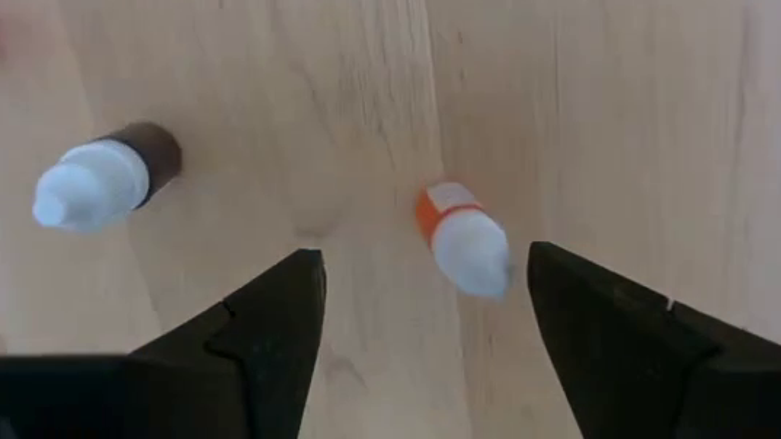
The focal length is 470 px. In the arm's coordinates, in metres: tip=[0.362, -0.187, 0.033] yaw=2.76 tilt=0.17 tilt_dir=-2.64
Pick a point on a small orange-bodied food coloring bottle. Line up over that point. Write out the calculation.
Small orange-bodied food coloring bottle: at (466, 240)
Where the gripper would land: (430, 259)
Offset right in the picture ≈ 0.007 m
Offset up in the picture ≈ 0.007 m
Picture right, in the arm's axes = (cos(yaw), sin(yaw)) = (cos(2.76), sin(2.76)) = (-0.928, 0.372)
Picture up, in the arm's axes = (-sin(yaw), cos(yaw)) = (-0.372, -0.928)
Move = offset right * picture right + offset up * picture up = 0.007 * (-0.928, 0.372) + 0.007 * (-0.372, -0.928) = (-0.009, -0.004) m
New position = tip + move = (0.362, -0.187) + (-0.009, -0.004) = (0.353, -0.191) m
Length of the move = sqrt((-0.009)^2 + (-0.004)^2) = 0.010 m
Already lined up (within 0.02 m)? 0.010 < 0.02, so yes
